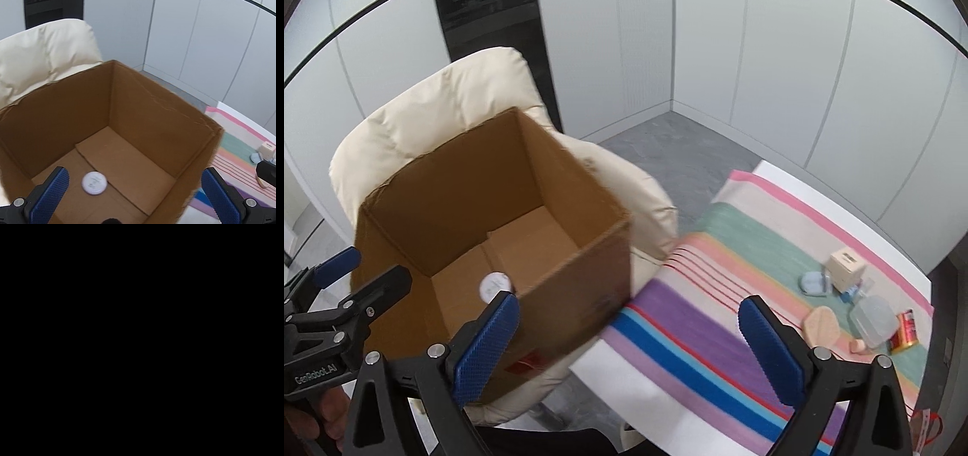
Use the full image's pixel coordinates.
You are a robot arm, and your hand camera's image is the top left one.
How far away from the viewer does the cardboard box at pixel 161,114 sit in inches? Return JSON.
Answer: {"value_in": 12.8}
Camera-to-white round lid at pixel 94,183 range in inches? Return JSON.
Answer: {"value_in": 12.5}
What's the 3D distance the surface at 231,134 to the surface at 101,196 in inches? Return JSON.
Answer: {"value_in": 18.1}
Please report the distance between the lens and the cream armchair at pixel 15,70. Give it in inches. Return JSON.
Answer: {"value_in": 12.5}
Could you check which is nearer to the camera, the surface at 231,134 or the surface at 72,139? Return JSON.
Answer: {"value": "surface at 72,139"}
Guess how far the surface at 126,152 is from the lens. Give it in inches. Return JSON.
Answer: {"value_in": 16.5}
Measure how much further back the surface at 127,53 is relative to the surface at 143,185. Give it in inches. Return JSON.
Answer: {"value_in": 39.2}
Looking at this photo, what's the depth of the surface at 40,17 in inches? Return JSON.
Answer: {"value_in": 71.6}
